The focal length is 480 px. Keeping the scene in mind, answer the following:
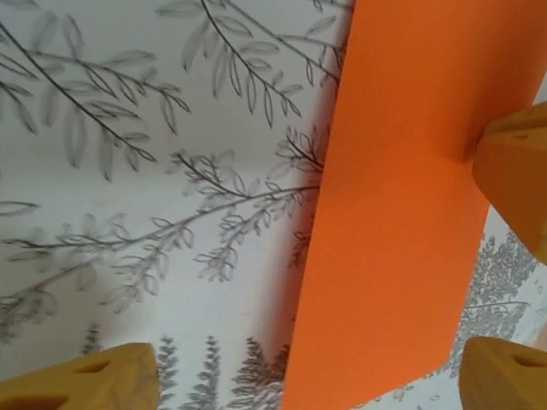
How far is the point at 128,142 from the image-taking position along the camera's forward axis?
0.090m

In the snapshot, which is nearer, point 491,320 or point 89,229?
point 89,229

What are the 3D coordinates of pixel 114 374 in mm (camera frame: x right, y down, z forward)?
(-26, 27, 80)

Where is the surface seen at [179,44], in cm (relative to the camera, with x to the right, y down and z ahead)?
(-1.7, -3.0, 8.8)

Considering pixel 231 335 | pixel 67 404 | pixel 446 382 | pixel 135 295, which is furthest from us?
pixel 446 382

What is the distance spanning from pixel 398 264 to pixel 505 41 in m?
0.079

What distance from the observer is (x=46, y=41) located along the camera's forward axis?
7.6cm

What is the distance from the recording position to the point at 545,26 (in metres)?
0.156

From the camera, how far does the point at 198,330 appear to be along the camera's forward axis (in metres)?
0.118

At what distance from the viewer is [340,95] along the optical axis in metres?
0.116

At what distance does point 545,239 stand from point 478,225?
0.160ft

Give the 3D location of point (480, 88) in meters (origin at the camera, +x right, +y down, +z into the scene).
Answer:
(0.066, -0.037, 0.147)

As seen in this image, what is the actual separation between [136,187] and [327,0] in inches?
2.28

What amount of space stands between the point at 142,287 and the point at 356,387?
99mm

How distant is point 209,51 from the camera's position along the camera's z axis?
0.093 metres

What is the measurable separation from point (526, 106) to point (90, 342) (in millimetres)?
159

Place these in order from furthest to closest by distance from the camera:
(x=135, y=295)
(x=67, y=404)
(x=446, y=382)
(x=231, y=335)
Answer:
1. (x=446, y=382)
2. (x=231, y=335)
3. (x=135, y=295)
4. (x=67, y=404)

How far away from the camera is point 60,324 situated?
96 millimetres

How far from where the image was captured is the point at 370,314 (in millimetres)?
158

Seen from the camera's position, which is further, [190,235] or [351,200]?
[351,200]

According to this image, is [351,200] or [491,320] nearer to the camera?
[351,200]

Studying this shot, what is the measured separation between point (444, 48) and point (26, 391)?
0.125 metres

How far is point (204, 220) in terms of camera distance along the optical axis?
0.107 metres
